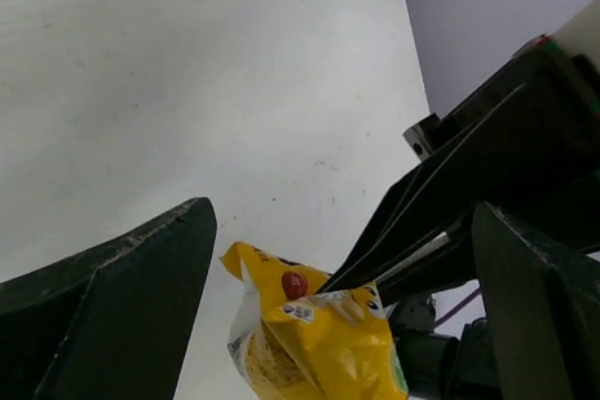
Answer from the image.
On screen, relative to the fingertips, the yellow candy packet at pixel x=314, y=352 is lower.
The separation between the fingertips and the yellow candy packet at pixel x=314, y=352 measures 4.1 cm.
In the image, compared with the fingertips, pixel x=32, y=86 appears higher.
